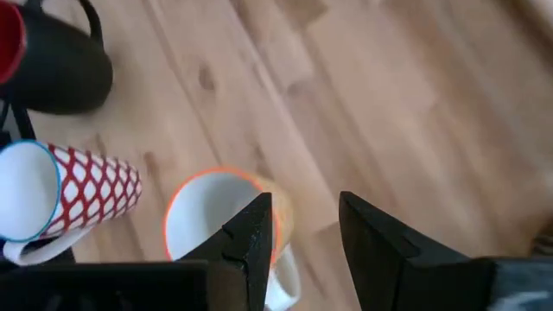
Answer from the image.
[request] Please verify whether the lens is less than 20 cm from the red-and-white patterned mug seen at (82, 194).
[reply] no
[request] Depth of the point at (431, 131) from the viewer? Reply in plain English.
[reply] It's 25.9 cm away.
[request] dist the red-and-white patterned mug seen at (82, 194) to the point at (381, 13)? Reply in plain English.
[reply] Just about 32.7 cm.
